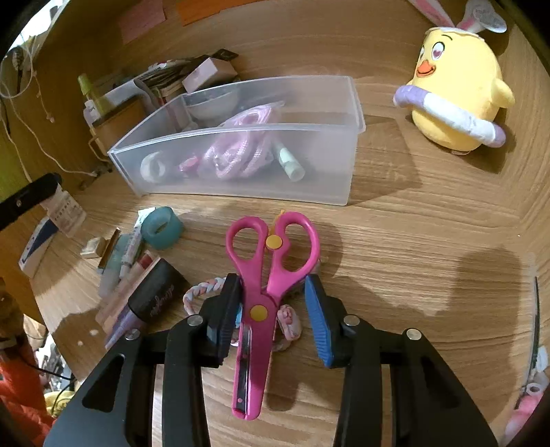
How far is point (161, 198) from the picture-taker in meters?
0.23

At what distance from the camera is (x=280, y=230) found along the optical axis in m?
0.14

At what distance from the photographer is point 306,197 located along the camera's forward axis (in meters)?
0.17

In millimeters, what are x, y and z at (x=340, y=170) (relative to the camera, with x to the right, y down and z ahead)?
(50, -41, 142)

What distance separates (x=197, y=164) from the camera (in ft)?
0.57

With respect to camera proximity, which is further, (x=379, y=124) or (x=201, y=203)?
(x=379, y=124)

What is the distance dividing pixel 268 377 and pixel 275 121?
0.24 metres

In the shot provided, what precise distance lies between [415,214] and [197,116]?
1.097 ft

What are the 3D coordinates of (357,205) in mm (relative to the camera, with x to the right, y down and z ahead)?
(72, -19, 168)

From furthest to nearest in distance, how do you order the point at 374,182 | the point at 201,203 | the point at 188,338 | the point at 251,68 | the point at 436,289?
the point at 251,68, the point at 201,203, the point at 374,182, the point at 436,289, the point at 188,338

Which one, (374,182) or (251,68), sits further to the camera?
(251,68)

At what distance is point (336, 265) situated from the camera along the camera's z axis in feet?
0.45

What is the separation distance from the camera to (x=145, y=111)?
26.7 cm

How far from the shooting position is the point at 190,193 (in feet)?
0.71

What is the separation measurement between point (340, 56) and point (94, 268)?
45.8 cm

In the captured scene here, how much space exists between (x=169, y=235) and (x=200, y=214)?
37 mm

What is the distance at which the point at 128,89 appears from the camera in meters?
0.23

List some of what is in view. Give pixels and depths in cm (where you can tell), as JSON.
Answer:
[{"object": "black-capped tube", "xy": [156, 292], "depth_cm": 12.4}, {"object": "wooden desk", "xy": [413, 247], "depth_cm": 13.3}, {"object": "teal tape roll", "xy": [162, 227]}, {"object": "braided pink-and-white hair tie", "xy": [202, 289]}, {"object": "pale green tube", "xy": [290, 162], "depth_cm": 14.9}]
